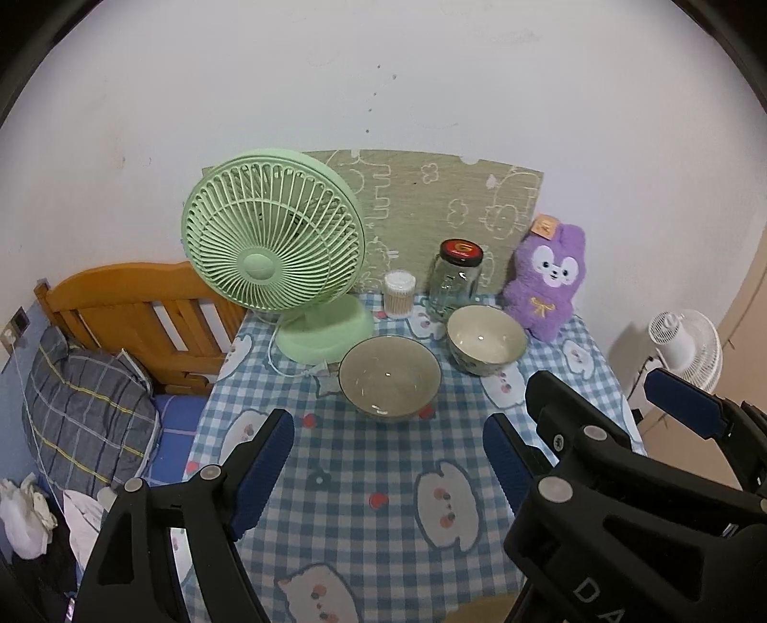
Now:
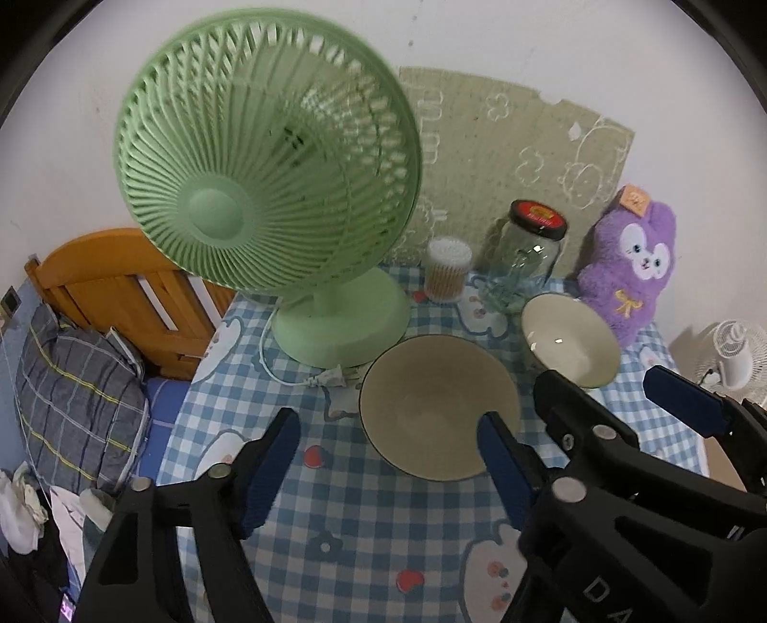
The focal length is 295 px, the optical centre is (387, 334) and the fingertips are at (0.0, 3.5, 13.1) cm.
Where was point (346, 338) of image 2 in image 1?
[329, 344]
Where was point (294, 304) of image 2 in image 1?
[291, 322]
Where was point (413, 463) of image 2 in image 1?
[377, 422]
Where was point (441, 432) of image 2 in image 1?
[393, 399]
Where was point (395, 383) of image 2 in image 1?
[362, 368]
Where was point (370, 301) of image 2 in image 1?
[345, 319]
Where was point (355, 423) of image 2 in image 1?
[337, 398]
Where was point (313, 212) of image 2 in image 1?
[311, 263]
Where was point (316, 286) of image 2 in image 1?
[311, 306]
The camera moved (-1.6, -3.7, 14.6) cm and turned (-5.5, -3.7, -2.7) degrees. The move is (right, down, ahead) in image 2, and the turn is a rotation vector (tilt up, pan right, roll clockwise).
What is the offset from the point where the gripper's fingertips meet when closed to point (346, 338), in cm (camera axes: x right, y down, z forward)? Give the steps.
Match in image 1: (329, 344)
Lens distortion: small
With the camera's turn undone = (329, 344) rotated by (5.5, 3.7, 2.7) degrees = (349, 313)
Disparity in y = 313 - 338 = -25 px
Pixels from centre = 313 - 334 = -21 px
Depth = (focal length * move down - pixels from centre * move ahead) / disparity = (295 * (-3.7) - (-21) * 14.6) / (-25) = (-1091.5 - (-306.6)) / (-25) = -784.9 / (-25) = 31.4 cm
Right of the camera = (x - centre x) * depth / focal length = (346 - 387) * 31.4 / 295 = -4.4 cm
Down from the camera = (y - centre y) * depth / focal length = (338 - 334) * 31.4 / 295 = 0.4 cm
Offset = (right, down, depth) - fingertips = (-4.4, 0.4, 31.4) - (0.0, 3.5, 13.1) = (-4.4, -3.1, 18.3) cm
Is that point where the fingertips would close? no
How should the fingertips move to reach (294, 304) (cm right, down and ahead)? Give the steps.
Match in image 1: (291, 322)
Lens distortion: small
With the camera's turn undone = (291, 322) rotated by (5.5, 3.7, 2.7) degrees = (312, 290)
Disparity in x = 312 - 294 = 18 px
Pixels from centre = 312 - 387 = -75 px
Depth = (focal length * move right - pixels from centre * move ahead) / disparity = (295 * (-1.6) - (-75) * 14.6) / 18 = (-472 - (-1095)) / 18 = 623 / 18 = 34.6 cm
Right of the camera ~ -11.3 cm
Down from the camera ~ -3.7 cm
Offset = (right, down, depth) - fingertips = (-11.3, -3.7, 34.6) - (0.0, 3.5, 13.1) = (-11.3, -7.2, 21.5) cm
Is that point where the fingertips would close? no
